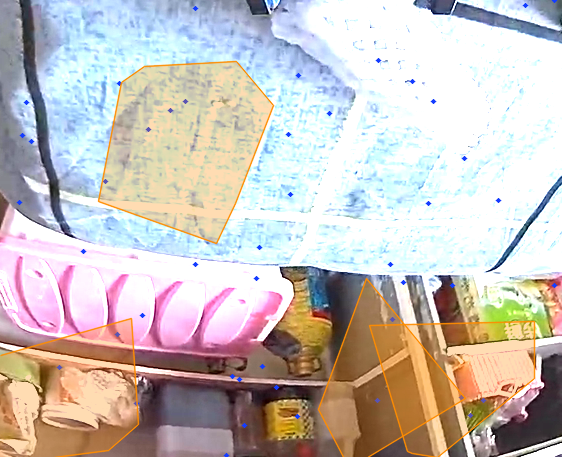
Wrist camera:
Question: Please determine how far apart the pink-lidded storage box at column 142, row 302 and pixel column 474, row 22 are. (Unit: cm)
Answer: 77.9

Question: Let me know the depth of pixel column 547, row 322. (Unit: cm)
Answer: 115.9

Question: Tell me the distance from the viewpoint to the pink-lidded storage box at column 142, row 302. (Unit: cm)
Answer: 86.2

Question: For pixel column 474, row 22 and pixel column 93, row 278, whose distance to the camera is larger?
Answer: pixel column 93, row 278

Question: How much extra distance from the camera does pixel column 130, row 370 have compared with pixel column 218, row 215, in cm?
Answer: 69.7

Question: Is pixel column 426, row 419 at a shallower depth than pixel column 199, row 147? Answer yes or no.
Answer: No

